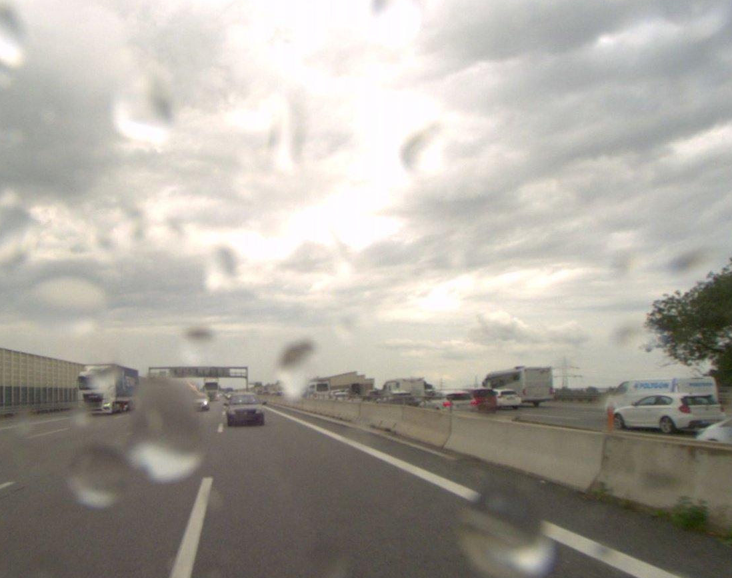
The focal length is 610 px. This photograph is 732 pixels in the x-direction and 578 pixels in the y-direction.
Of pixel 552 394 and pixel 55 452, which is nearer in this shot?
pixel 55 452

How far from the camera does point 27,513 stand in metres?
7.28

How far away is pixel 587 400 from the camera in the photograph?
5426cm

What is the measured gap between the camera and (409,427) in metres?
17.5

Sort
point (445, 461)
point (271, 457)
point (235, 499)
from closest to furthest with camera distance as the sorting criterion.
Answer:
1. point (235, 499)
2. point (445, 461)
3. point (271, 457)

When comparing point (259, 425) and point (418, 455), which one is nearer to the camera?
point (418, 455)

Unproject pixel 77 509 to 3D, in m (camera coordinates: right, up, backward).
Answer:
(-4.09, -3.05, -7.57)

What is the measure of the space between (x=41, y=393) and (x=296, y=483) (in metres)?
51.3

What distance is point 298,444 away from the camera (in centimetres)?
1654

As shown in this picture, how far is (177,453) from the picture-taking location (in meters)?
14.7

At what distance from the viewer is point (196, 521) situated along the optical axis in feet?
23.0

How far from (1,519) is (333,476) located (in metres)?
5.70

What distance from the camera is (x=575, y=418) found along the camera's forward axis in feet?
107

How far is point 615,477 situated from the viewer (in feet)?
27.2

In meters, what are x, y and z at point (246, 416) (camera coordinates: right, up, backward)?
(-5.77, -5.91, -27.64)

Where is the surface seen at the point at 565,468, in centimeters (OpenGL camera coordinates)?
(279, -269, -956)

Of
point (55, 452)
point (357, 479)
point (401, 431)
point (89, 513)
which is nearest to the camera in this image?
point (89, 513)

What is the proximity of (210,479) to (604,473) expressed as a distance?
623cm

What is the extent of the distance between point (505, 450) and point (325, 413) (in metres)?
21.0

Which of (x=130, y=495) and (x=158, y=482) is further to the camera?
(x=158, y=482)

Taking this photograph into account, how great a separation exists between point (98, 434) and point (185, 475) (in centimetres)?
1309

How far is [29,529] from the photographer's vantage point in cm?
637

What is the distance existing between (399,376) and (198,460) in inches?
1696
